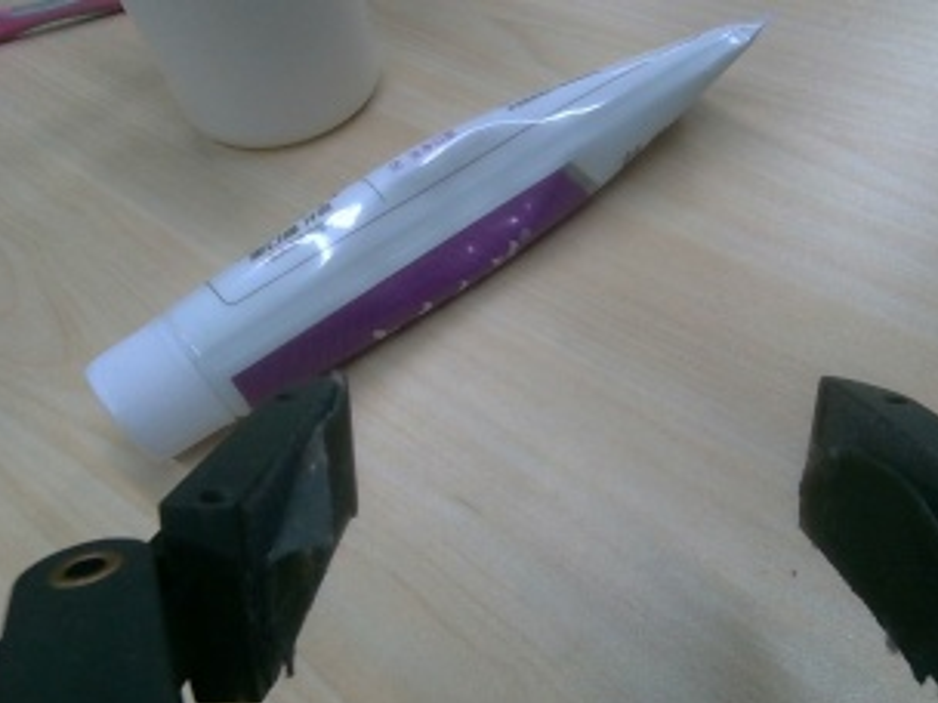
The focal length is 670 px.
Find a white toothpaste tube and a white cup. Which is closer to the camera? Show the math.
White toothpaste tube: at (430, 223), depth ≈ 16.3 cm
White cup: at (266, 63), depth ≈ 19.8 cm
Comparison: 16.3 < 19.8
Answer: white toothpaste tube
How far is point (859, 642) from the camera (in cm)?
12.2
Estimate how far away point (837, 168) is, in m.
0.194
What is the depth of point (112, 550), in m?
0.064
